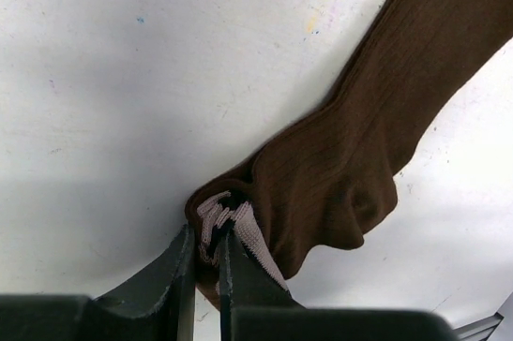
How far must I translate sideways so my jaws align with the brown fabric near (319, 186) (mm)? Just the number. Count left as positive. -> -50
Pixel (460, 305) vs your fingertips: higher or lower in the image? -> lower
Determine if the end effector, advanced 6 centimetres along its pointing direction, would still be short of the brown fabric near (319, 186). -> no
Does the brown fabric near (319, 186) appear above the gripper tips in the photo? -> yes
